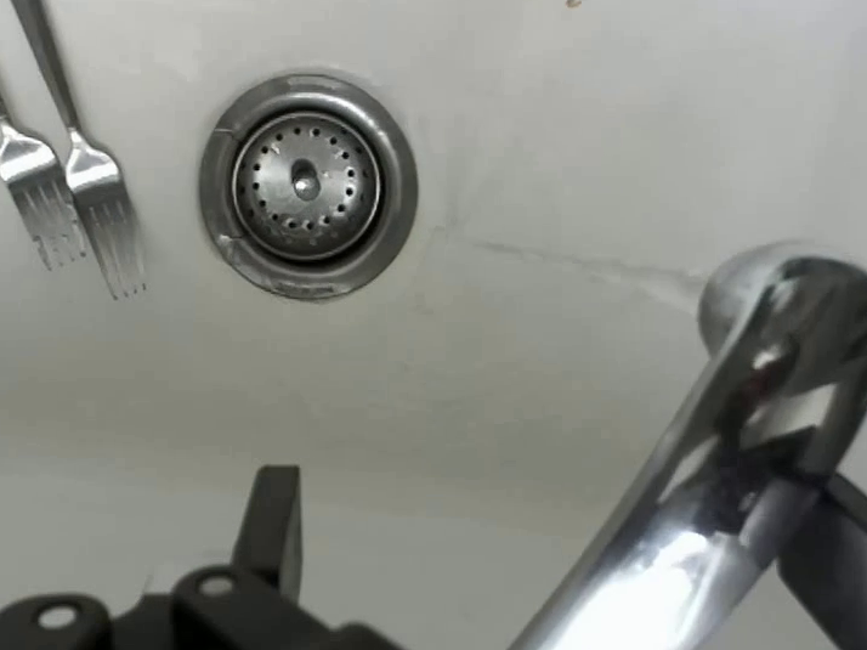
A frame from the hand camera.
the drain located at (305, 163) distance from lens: 46.4 cm.
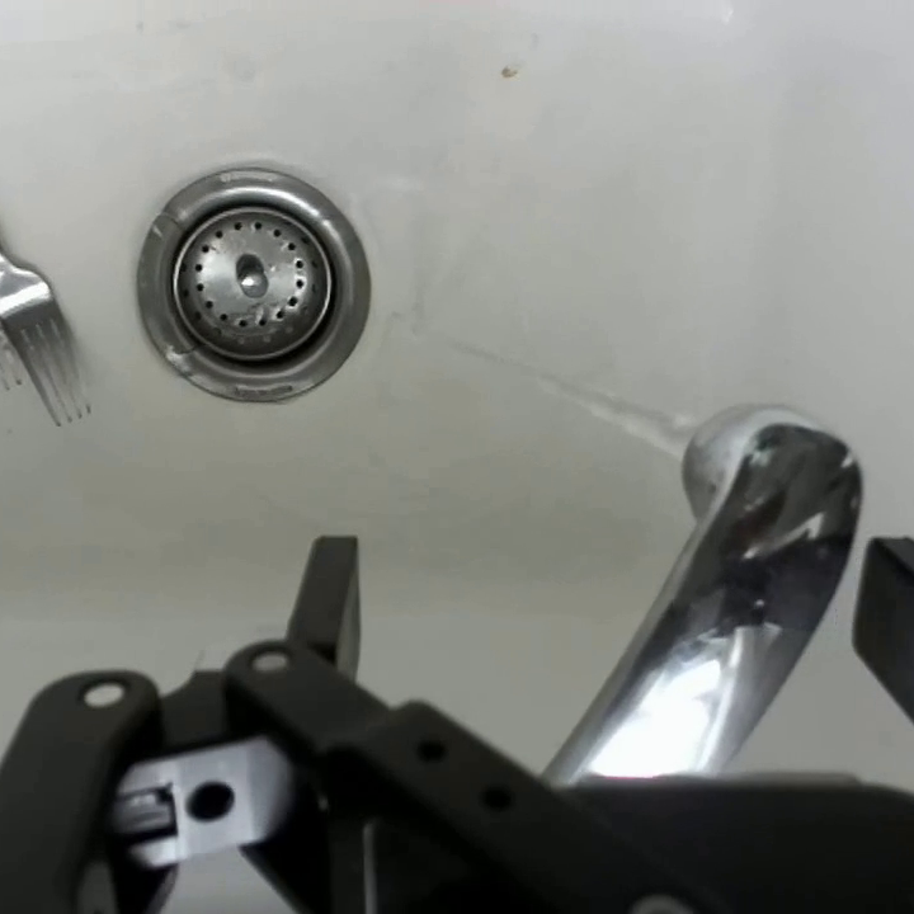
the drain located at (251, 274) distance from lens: 46.3 cm.
